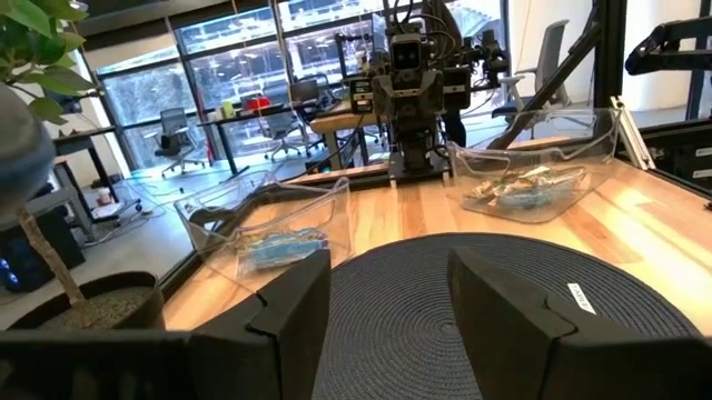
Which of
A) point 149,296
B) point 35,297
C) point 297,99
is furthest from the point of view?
point 297,99

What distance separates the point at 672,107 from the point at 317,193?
4194 mm

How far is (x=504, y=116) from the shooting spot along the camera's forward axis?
283.8 centimetres

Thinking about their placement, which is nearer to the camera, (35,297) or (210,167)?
(35,297)

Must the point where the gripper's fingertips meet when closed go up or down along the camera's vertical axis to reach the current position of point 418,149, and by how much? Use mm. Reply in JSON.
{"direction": "up", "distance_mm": 131}

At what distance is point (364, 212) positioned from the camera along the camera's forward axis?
657 millimetres

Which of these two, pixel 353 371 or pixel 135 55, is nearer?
pixel 353 371

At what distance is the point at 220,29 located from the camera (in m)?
4.44

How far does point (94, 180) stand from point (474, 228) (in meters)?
4.36

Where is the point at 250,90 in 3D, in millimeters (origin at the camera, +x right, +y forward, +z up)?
(-1375, 4590, 1452)

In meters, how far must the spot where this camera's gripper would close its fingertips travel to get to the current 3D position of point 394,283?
0.33

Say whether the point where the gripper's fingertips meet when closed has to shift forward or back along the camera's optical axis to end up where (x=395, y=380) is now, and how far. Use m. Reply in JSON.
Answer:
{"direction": "forward", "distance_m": 0.187}

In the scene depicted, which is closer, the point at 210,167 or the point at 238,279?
the point at 238,279

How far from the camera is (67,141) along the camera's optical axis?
3.35m

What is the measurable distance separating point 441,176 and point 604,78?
33.7 cm

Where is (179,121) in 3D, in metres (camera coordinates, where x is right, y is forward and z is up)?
(-2.386, 4.780, 1.101)

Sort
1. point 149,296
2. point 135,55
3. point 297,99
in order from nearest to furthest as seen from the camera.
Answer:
1. point 149,296
2. point 297,99
3. point 135,55

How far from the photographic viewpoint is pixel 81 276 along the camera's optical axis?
2.58 metres

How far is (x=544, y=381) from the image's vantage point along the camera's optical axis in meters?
0.06

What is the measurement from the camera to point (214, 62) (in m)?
4.56

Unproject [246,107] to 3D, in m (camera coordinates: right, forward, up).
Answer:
(-1.382, 4.431, 1.195)

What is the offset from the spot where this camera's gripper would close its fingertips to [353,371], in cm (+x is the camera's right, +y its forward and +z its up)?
(-1.5, 20.4, -12.8)

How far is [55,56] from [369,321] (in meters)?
0.35

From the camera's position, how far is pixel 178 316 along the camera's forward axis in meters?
0.45

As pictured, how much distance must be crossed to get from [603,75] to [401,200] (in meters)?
0.43

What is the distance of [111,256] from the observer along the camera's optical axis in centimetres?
284.9

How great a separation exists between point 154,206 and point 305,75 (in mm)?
2289
